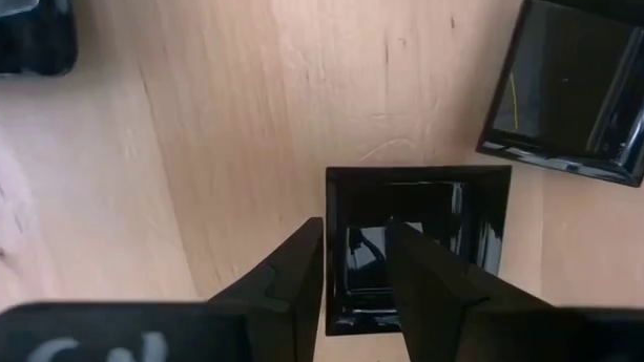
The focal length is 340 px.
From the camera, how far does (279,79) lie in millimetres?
118

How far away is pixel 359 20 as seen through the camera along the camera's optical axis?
0.376 feet

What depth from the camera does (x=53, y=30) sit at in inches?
3.72

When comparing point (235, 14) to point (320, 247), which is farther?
point (235, 14)

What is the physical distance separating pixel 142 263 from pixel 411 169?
0.107 m

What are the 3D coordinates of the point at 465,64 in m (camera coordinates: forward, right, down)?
(0.120, 0.051, -0.041)

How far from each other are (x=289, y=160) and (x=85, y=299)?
0.097 m

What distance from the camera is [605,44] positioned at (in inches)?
4.51

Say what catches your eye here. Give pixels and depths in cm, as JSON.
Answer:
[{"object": "small square plate", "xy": [468, 220], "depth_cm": 12.5}]

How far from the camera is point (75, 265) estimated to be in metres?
0.129

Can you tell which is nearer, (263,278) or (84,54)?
(263,278)

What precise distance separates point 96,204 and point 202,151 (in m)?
0.044

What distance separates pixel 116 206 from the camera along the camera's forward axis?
0.410 ft

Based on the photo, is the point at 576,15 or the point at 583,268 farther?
the point at 583,268

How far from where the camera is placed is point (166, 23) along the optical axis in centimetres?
11.2

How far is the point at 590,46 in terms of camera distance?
4.52 inches

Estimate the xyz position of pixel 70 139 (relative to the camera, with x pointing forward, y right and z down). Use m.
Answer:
(0.119, -0.087, -0.015)

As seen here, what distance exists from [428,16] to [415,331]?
0.099 metres
